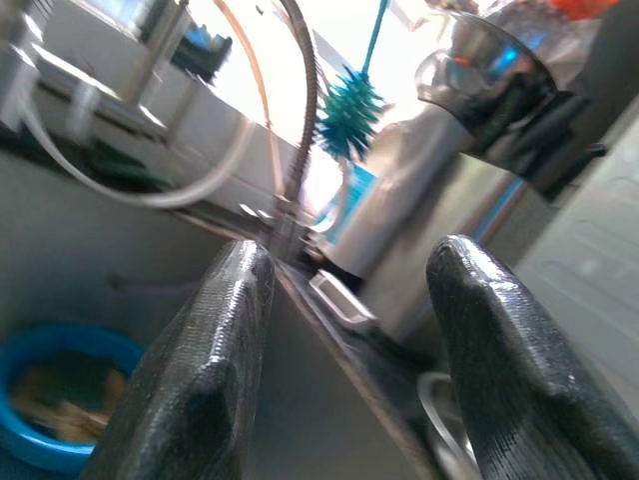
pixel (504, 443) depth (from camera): 0.06 metres.
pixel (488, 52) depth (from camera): 0.45 metres.
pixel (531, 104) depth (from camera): 0.44 metres.
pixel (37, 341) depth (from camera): 0.41 metres.
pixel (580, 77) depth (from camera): 0.42 metres.
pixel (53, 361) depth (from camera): 0.42 metres.
